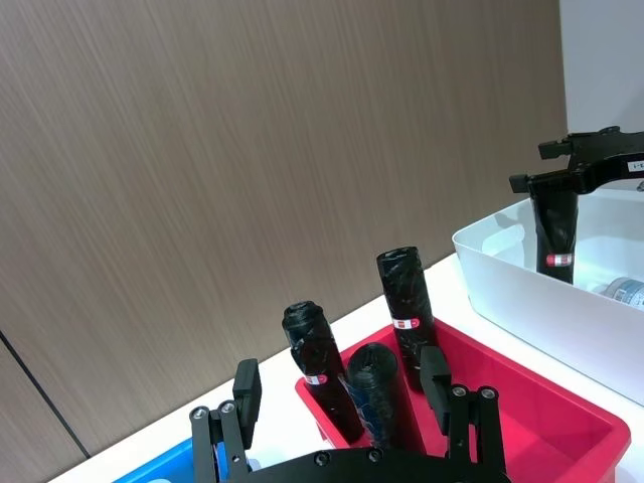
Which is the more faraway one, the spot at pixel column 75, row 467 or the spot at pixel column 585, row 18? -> The spot at pixel column 585, row 18.
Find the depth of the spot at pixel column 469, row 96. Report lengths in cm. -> 68.6 cm.
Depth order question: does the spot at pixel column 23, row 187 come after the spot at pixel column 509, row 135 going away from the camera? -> No.
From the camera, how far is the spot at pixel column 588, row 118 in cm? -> 76.8 cm.
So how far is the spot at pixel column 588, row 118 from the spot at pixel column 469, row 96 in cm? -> 27.6 cm.
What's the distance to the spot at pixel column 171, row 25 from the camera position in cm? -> 46.6 cm.
